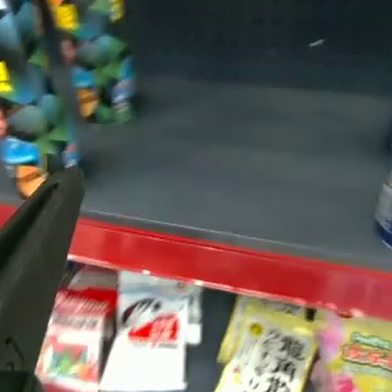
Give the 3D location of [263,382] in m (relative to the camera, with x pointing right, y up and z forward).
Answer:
(0.106, -0.293, 0.657)

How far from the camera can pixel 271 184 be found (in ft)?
1.323

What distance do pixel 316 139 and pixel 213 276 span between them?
0.206m

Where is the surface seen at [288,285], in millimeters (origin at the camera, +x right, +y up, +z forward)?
(75, -73, 337)

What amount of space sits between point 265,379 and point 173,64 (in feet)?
1.641

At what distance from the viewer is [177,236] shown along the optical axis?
360 mm

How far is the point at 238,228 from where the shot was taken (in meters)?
0.357

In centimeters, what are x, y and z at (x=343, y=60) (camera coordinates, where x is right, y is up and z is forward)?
(18.5, 17.0, 52.2)

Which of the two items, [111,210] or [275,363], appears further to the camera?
[275,363]

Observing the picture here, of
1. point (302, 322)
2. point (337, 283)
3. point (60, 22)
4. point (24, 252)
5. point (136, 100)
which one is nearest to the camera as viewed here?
point (24, 252)

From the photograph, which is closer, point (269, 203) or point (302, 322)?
point (269, 203)

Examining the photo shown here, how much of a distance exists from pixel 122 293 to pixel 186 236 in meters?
0.442

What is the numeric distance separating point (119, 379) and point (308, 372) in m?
0.307

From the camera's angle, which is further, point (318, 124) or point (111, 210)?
point (318, 124)

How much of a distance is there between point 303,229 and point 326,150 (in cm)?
12.9

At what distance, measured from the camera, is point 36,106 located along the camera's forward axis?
0.324m

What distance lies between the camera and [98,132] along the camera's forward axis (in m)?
0.495

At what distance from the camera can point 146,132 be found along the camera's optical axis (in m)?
0.490

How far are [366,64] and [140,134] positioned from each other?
0.291 m

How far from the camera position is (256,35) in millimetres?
536

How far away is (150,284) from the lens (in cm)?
76.5

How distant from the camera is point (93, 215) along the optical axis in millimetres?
379

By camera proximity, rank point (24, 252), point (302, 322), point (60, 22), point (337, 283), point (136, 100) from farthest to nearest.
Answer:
point (302, 322) > point (136, 100) > point (60, 22) > point (337, 283) > point (24, 252)
